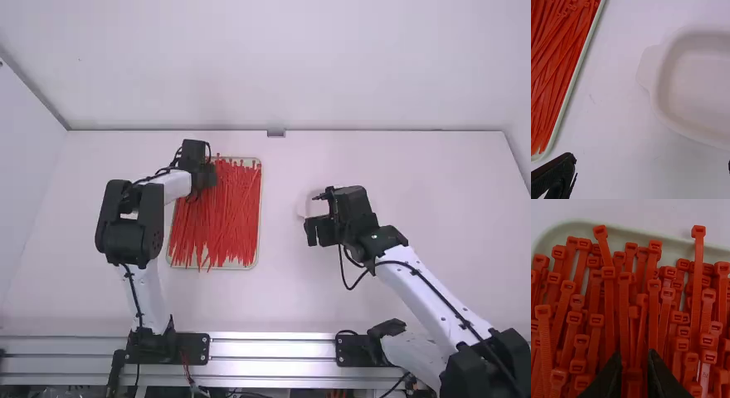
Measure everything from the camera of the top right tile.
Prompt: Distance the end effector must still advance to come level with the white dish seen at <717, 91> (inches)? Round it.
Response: Approx. 6 in.

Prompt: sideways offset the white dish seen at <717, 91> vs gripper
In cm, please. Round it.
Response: Around 9 cm to the right.

